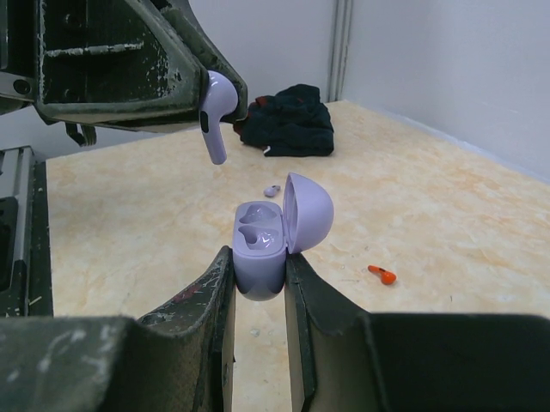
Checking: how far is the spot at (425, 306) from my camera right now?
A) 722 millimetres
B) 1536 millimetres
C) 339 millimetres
C) 339 millimetres

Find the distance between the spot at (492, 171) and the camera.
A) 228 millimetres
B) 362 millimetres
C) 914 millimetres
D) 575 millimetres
D) 575 millimetres

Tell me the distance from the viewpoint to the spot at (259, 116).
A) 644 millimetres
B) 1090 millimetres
A) 644 millimetres

